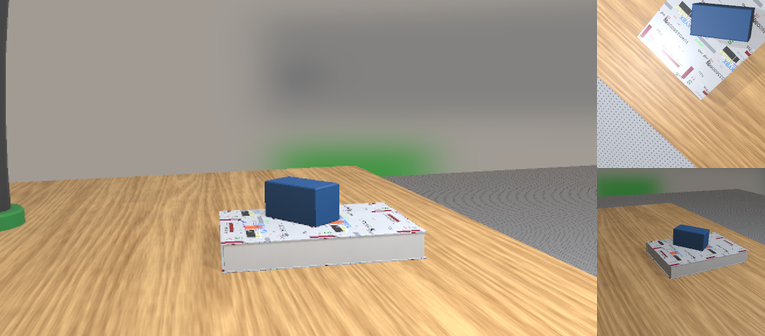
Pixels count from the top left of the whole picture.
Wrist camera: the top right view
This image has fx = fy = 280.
Question: Which of these two is further from the camera: the block at pixel (722, 21), the point at (717, 114)?
Answer: the point at (717, 114)

Question: How far away from the viewer does the point at (628, 108) sit?
Answer: 56.0 inches

Question: Quick check: how far is the point at (717, 114) from the block at pixel (722, 21)?
Answer: 6.6 inches

Question: Give me the direct distance from the point at (724, 142) to the point at (708, 123).
Answer: 1.7 inches

Question: depth of the point at (742, 39)
Answer: 13.2 inches

